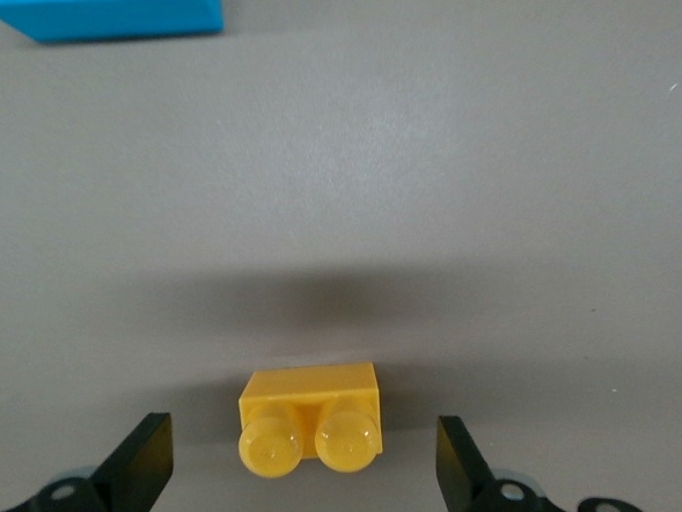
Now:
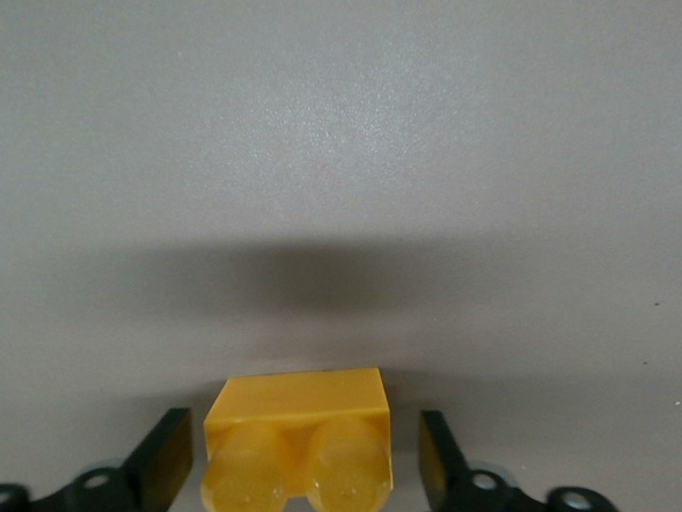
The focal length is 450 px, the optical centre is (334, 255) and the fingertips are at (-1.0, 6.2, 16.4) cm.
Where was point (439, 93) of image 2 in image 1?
[416, 147]
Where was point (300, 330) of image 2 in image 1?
[310, 334]
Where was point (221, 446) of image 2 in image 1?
[252, 417]
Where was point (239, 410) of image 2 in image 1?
[264, 392]
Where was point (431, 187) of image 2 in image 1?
[411, 220]
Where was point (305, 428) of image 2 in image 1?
[315, 404]
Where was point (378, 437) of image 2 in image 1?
[370, 410]
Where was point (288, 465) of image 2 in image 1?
[302, 429]
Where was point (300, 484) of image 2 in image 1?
[311, 443]
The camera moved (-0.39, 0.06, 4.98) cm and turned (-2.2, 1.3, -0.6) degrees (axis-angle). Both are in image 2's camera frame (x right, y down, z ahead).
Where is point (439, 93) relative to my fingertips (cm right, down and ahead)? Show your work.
Match in image 1: (416, 147)
Lens distortion: small
Without the rotation = (416, 147) rotated by (2.2, -1.3, 0.6) degrees = (407, 130)
Shift in y = 130 - 93 = 37 px
Pixels from centre = 130 - 255 = -125 px
Depth = (focal length * move down - pixels from centre * move ahead) / shift = (450 * 0.06 - (-125) * 4.98) / 37 = (27 - (-622.5)) / 37 = 649.5 / 37 = 17.6 cm
Right of the camera = (x - centre x) * depth / focal length = (439 - 334) * 17.6 / 450 = 4.1 cm
Down from the camera = (y - centre y) * depth / focal length = (93 - 255) * 17.6 / 450 = -6.3 cm
From the fingertips = (right, down, depth) - fingertips = (4.1, -6.3, 17.6) - (-1.0, 6.2, 16.4) = (5.1, -12.5, 1.2) cm
Between the fingers? no
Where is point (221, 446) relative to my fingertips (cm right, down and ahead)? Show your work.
Match in image 1: (252, 417)
Lens distortion: small
Without the rotation = (252, 417) rotated by (2.2, -1.3, 0.6) degrees = (241, 397)
Shift in y = 397 - 446 = -49 px
Pixels from centre = 397 - 255 = 142 px
Depth = (focal length * move down - pixels from centre * move ahead) / shift = (450 * 0.06 - 142 * 4.98) / (-49) = (27 - 707.16) / (-49) = -680.16 / (-49) = 13.9 cm
Right of the camera = (x - centre x) * depth / focal length = (221 - 334) * 13.9 / 450 = -3.5 cm
Down from the camera = (y - centre y) * depth / focal length = (446 - 255) * 13.9 / 450 = 5.9 cm
From the fingertips = (right, down, depth) - fingertips = (-3.5, 5.9, 13.9) - (-1.0, 6.2, 16.4) = (-2.5, -0.3, -2.5) cm
Between the fingers? maybe
